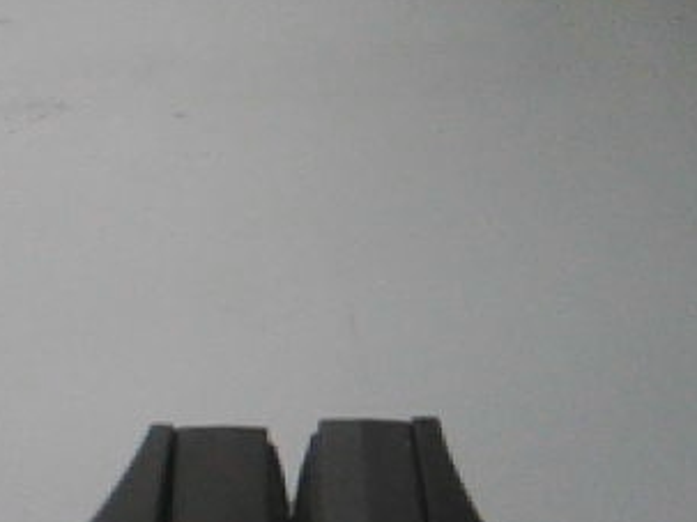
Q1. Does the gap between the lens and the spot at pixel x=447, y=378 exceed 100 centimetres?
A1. yes

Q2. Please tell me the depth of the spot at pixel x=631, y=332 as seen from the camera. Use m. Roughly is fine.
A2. 1.63 metres

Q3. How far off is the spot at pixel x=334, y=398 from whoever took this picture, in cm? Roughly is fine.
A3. 149 centimetres

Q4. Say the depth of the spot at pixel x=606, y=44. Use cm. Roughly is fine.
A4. 255 centimetres

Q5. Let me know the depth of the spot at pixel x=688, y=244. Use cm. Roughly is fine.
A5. 184 centimetres

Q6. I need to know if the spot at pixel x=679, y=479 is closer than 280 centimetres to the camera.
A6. yes

